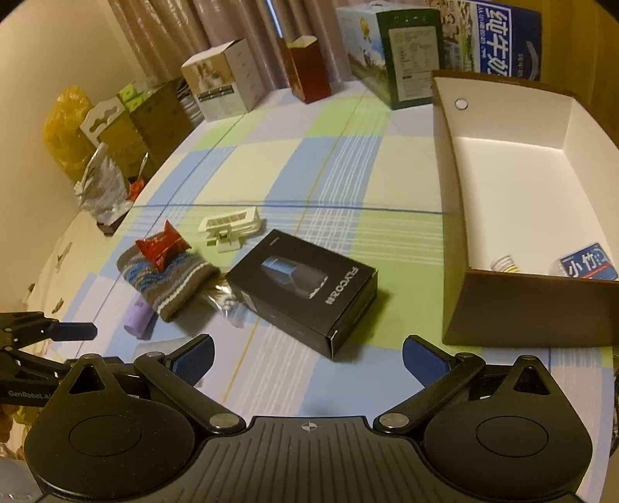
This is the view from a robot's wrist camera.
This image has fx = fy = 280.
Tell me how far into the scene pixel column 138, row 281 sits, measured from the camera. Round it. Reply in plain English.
The camera is 30 centimetres from pixel column 138, row 281.
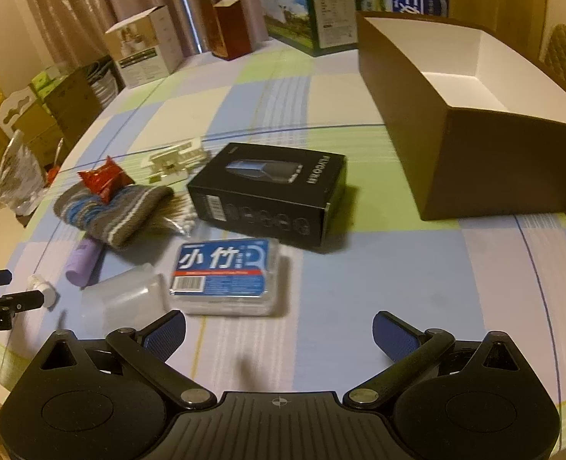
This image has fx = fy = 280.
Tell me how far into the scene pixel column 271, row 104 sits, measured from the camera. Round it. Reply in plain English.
The camera is 41 centimetres from pixel column 271, row 104.
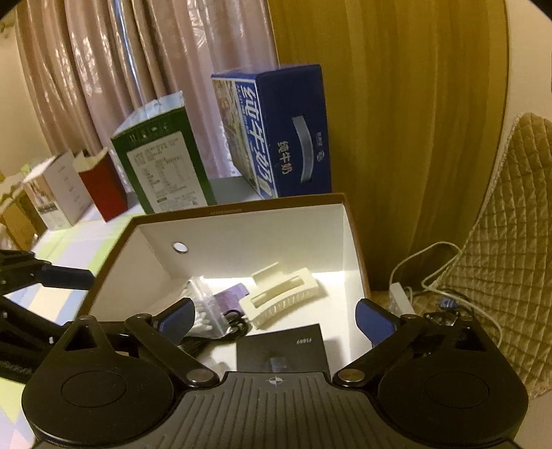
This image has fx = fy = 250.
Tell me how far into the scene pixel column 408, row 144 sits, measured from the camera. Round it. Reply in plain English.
The camera is 45 centimetres from pixel column 408, row 144.
